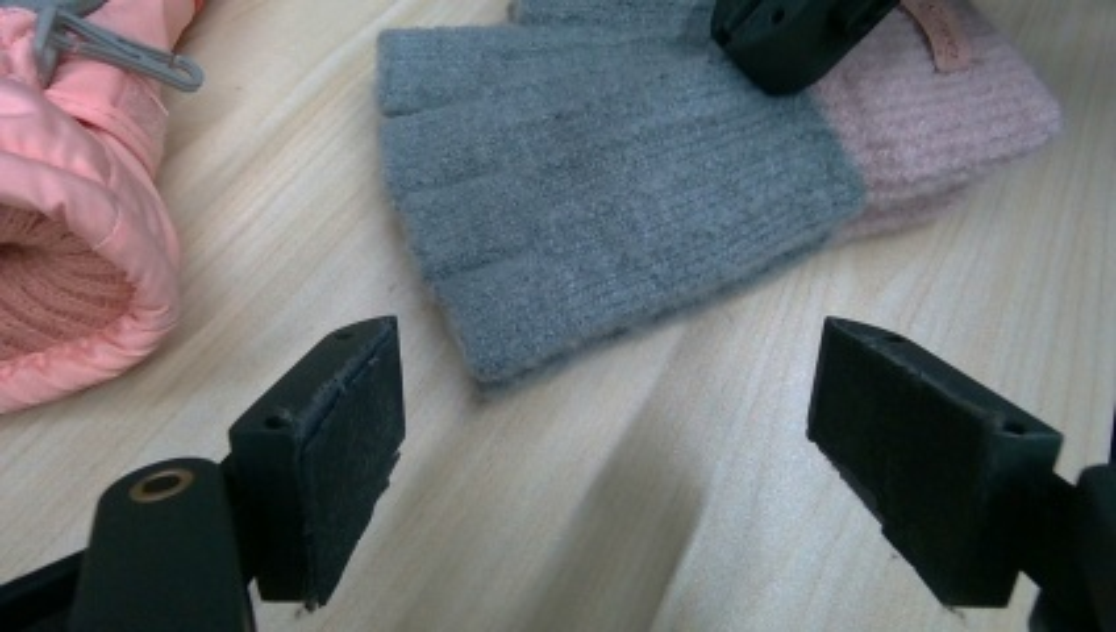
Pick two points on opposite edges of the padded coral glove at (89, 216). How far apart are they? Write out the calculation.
True size ~ 6.4 cm
Endpoints: (89, 59), (89, 385)
Size in the image = 385 - 59 = 326 px
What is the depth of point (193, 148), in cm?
14.2
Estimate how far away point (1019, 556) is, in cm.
6.1
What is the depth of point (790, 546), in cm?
12.1
